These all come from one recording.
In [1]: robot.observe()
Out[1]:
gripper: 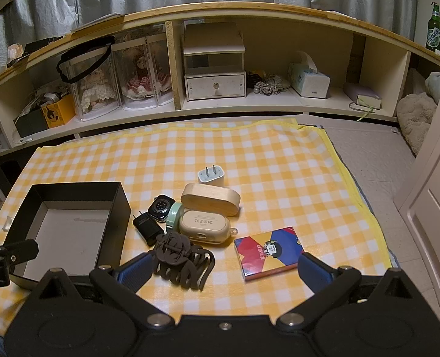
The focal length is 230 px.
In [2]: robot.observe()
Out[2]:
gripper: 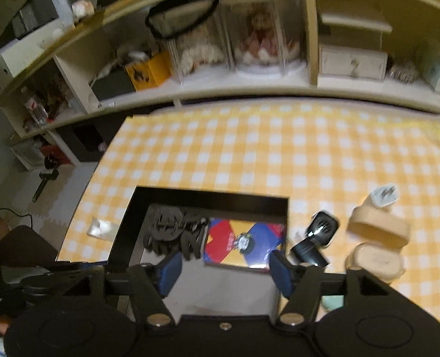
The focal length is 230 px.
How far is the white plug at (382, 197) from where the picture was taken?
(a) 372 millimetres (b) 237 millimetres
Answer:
b
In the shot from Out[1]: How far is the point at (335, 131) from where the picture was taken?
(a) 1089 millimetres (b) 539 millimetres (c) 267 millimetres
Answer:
b
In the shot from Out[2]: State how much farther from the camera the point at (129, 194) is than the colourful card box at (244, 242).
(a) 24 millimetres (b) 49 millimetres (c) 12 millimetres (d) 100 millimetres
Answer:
d
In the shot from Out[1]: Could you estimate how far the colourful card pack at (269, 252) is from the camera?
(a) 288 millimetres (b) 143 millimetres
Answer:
a
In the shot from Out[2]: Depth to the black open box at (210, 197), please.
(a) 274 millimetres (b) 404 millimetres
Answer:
a
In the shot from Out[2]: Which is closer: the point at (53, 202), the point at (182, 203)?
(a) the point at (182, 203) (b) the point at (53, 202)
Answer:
a
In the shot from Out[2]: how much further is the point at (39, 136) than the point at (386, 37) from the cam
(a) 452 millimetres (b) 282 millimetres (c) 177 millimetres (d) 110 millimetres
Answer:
a
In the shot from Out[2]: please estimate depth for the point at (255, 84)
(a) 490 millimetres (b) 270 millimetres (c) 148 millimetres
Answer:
a
